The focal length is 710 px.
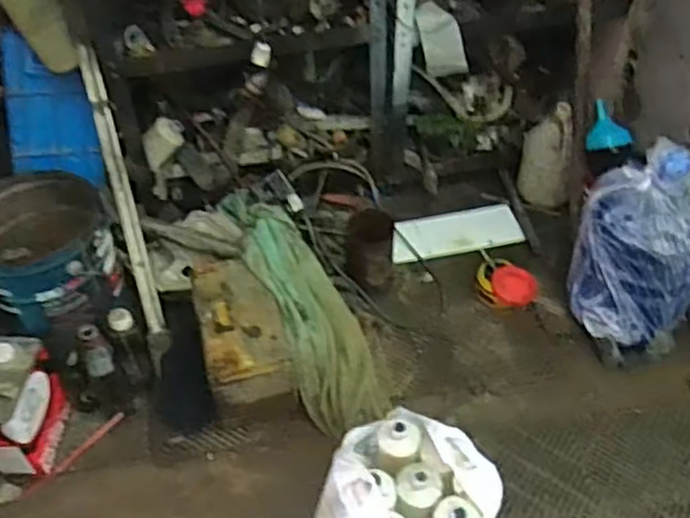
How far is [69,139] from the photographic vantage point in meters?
1.713

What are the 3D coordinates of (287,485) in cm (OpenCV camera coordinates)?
(-11.5, 45.1, 144.8)

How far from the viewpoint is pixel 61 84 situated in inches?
64.46

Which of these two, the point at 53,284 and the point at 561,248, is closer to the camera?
the point at 53,284

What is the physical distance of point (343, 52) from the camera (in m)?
1.736

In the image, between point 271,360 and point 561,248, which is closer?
point 271,360

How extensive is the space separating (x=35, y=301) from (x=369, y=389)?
727 millimetres

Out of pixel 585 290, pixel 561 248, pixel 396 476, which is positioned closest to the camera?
pixel 396 476

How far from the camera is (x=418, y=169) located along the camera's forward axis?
1871 mm

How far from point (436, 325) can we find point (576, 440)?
1.343ft

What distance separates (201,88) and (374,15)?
0.486m

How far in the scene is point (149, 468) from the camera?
4.913ft

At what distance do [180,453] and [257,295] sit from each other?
0.363m

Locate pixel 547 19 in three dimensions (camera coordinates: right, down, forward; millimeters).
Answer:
(509, -603, 1745)

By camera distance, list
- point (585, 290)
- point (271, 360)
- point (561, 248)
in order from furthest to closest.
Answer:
point (561, 248) → point (585, 290) → point (271, 360)

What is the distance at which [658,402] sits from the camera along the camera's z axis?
1.579m

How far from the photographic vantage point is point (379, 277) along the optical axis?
171.5cm

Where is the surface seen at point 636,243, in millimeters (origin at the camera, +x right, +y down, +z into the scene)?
(587, -32, 1433)

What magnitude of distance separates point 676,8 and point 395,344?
3.199 ft

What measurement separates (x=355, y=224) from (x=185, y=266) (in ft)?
1.374

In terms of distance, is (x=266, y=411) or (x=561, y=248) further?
(x=561, y=248)

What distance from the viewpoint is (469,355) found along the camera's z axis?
1.690m

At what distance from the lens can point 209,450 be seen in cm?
150.2
